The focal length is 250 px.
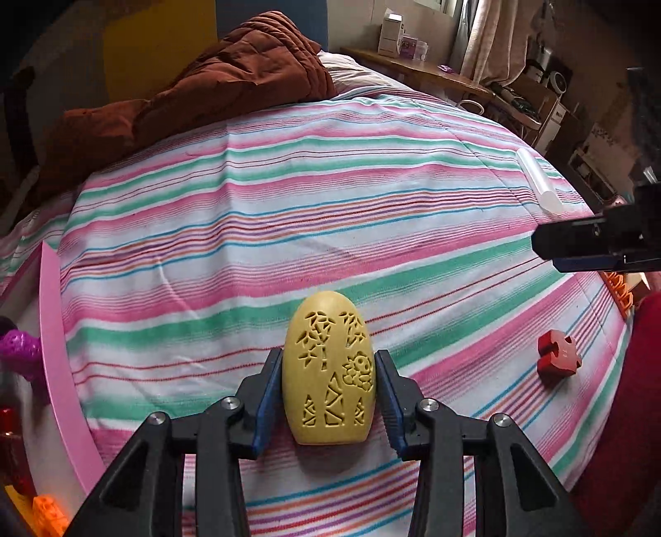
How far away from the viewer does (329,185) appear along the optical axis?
206 mm

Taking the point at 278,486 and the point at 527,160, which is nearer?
the point at 278,486

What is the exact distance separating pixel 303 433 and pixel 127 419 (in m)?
0.09

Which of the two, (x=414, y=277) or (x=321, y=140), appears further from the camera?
(x=321, y=140)

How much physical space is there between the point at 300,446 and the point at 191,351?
77 millimetres

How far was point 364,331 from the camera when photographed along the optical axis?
11.1 cm

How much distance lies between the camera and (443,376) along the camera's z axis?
0.13m

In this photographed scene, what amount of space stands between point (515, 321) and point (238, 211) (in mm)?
226

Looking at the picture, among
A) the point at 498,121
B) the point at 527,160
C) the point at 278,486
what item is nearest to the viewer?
the point at 278,486

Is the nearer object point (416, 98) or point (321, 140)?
point (321, 140)

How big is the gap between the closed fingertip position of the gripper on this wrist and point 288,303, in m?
0.04

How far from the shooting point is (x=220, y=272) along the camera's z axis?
150 mm

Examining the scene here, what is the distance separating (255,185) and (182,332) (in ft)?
0.44

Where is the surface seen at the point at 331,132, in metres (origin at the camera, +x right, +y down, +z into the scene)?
(0.003, -0.183, 0.256)

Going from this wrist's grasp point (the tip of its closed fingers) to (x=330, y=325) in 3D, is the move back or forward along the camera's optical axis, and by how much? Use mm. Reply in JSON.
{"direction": "back", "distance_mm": 22}

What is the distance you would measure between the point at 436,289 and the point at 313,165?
0.16m

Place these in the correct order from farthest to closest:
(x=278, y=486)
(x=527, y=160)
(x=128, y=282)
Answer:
(x=527, y=160), (x=128, y=282), (x=278, y=486)

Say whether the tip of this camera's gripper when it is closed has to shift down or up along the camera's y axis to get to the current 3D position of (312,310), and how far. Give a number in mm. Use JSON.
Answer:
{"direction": "up", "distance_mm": 25}

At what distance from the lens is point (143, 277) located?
143 millimetres

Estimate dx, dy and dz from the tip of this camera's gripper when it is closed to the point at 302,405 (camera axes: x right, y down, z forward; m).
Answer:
(-0.010, 0.012, -0.036)

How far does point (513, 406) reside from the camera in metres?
0.12

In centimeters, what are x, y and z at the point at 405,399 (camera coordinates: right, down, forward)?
(2.7, 3.8, 7.9)

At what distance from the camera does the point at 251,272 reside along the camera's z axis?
15.3cm

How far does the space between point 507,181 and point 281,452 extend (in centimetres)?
38.9

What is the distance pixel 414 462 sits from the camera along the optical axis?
0.335 ft

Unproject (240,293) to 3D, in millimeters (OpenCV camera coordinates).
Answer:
(-52, 3, 144)

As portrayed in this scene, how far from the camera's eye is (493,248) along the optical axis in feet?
0.62
